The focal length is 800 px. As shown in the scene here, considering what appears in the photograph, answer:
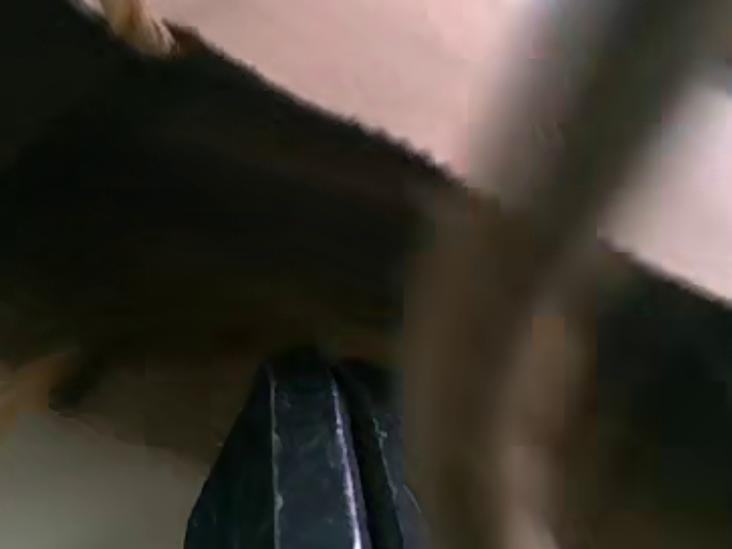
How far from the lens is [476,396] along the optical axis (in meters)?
0.068

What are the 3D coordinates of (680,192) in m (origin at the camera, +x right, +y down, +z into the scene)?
(0.043, -0.011, 0.117)

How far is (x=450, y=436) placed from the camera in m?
0.068

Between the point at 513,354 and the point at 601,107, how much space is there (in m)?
0.022

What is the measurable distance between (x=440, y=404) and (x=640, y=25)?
33 mm

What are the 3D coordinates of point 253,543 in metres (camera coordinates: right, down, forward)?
(-0.009, 0.022, 0.063)

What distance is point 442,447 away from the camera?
2.69 inches

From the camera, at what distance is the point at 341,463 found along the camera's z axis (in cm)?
7.1

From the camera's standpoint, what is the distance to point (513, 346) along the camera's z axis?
0.216 feet

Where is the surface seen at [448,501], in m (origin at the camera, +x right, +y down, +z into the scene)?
(0.007, 0.019, 0.067)

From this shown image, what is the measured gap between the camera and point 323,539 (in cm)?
6.3

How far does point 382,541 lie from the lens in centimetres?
6.6

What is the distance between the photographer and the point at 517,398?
0.069 m

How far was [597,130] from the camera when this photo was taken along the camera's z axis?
0.054 m
